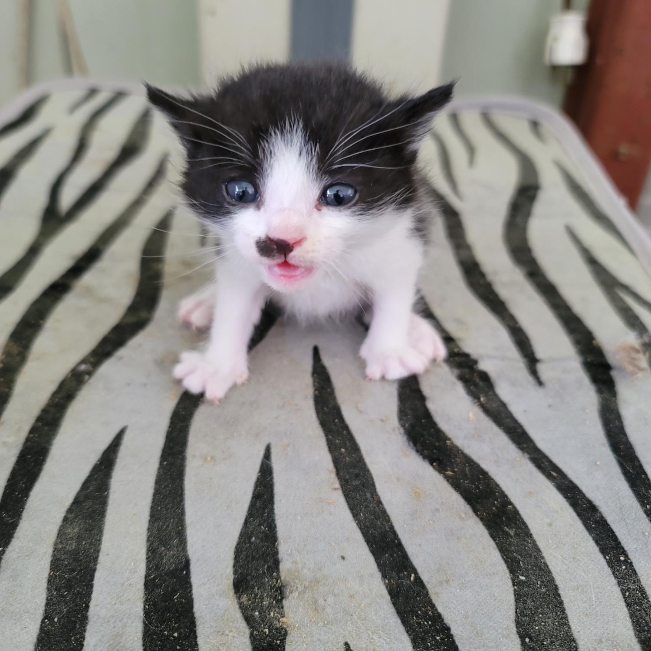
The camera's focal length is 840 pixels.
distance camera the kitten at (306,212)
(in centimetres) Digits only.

23.1

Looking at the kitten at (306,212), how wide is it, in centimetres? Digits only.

6.7

